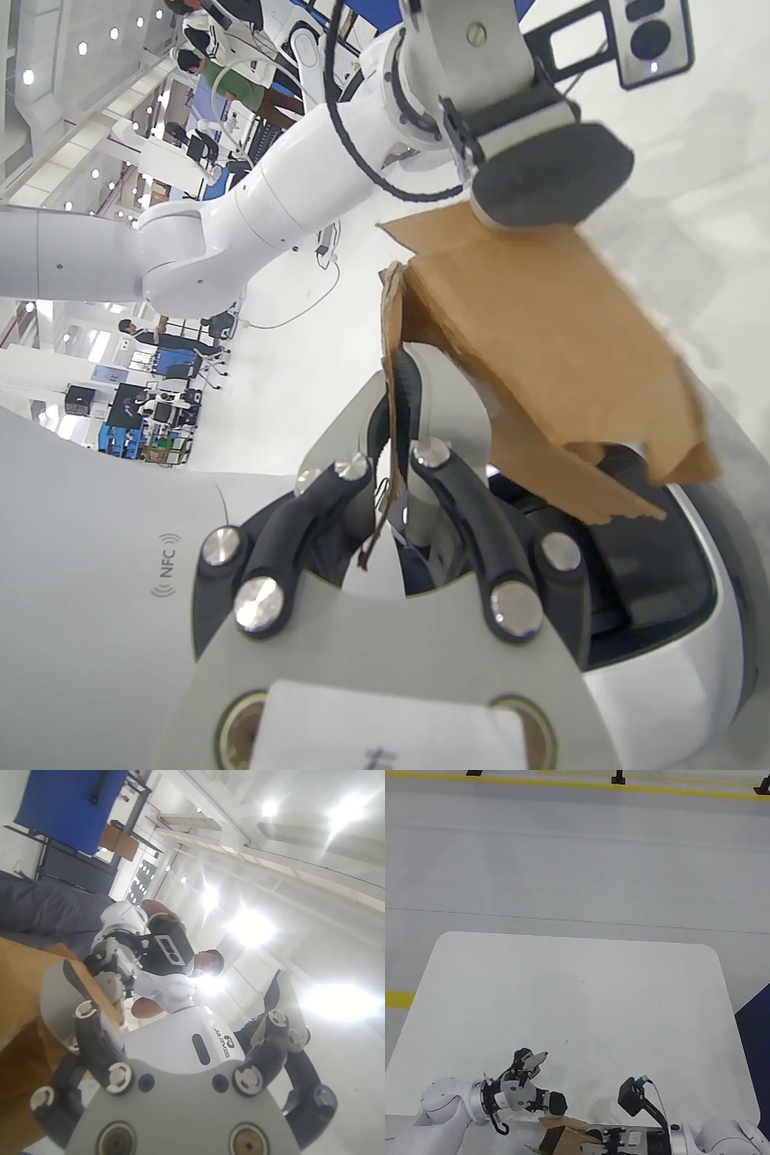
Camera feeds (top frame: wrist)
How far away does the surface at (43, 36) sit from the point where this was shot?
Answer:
around 3.527 m
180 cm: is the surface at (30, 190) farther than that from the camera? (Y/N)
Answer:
Y
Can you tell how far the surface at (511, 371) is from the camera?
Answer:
around 0.127 m
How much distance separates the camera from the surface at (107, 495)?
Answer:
around 0.225 m
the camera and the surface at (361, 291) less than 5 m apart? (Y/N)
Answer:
Y
